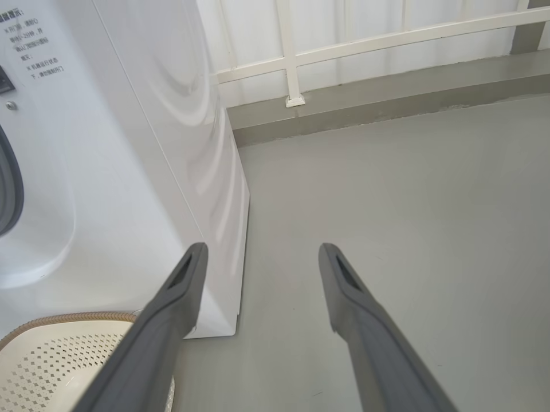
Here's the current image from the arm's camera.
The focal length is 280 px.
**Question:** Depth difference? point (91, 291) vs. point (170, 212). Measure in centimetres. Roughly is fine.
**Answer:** 9

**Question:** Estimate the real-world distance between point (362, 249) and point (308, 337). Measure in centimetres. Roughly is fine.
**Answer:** 21

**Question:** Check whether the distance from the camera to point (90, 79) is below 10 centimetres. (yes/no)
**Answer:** no

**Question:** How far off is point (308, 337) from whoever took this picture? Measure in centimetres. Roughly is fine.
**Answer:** 48

